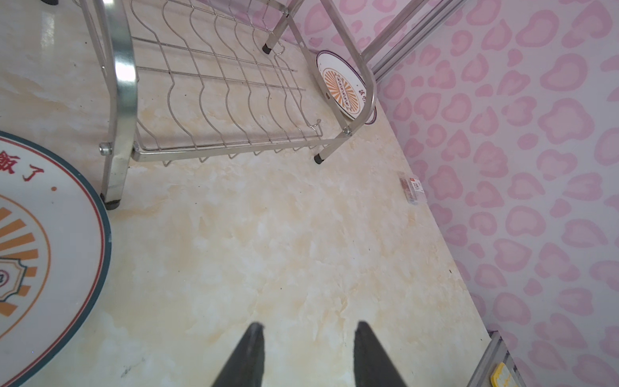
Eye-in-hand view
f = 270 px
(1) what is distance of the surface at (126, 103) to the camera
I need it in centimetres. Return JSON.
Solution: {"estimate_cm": 15.6}
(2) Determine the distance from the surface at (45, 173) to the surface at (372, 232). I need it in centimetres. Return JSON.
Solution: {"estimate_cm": 43.5}
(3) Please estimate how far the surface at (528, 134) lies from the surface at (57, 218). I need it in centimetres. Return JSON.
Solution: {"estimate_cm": 81.1}
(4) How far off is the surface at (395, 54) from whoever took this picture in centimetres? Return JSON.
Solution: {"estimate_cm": 77.5}
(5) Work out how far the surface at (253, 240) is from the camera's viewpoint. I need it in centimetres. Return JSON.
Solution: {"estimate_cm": 32.1}
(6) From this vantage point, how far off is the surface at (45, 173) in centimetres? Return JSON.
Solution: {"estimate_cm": 20.9}
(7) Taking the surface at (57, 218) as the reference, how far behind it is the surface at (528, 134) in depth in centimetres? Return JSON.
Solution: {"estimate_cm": 39.6}
